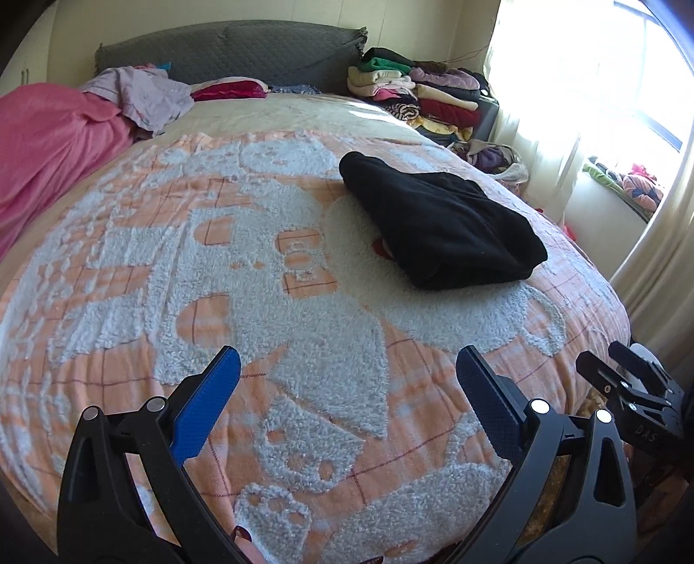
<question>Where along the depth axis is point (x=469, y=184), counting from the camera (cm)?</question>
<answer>35.5 cm</answer>
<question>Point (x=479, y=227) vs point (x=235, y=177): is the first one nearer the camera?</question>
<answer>Yes</answer>
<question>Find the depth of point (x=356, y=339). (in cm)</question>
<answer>19.0 cm</answer>
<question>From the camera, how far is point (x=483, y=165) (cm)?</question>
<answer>135.4 cm</answer>
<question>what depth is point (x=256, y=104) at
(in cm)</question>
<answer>97.7 cm</answer>
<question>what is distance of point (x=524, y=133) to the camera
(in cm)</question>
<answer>134.1 cm</answer>
